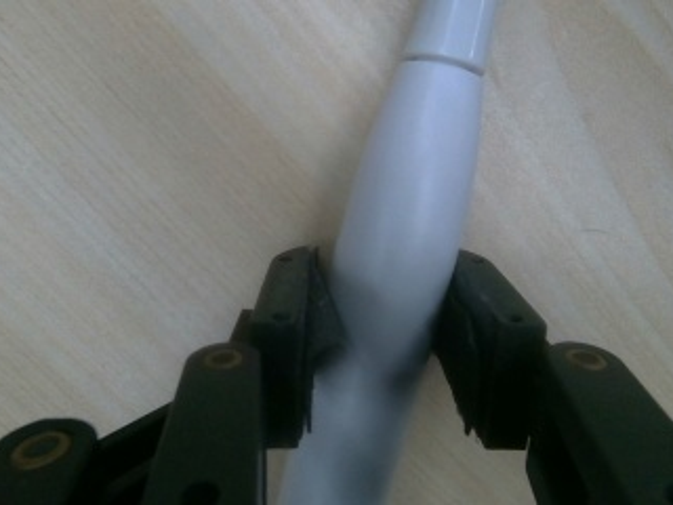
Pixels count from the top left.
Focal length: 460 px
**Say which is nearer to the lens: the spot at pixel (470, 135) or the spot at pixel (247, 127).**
spot at pixel (470, 135)

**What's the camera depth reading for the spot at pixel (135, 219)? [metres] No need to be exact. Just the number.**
0.11

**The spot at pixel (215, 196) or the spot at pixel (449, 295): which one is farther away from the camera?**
spot at pixel (215, 196)

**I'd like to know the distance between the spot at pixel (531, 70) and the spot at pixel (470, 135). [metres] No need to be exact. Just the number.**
0.03

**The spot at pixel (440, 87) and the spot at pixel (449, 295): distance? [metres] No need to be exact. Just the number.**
0.04

